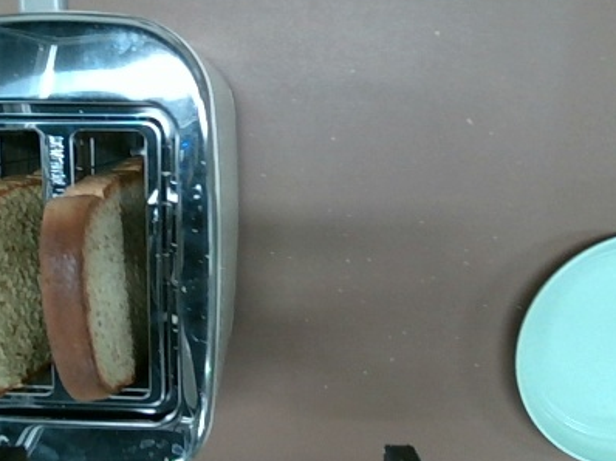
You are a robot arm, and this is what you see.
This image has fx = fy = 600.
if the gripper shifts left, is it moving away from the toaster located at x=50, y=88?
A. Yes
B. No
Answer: B
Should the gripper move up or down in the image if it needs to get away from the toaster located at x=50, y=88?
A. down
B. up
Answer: A
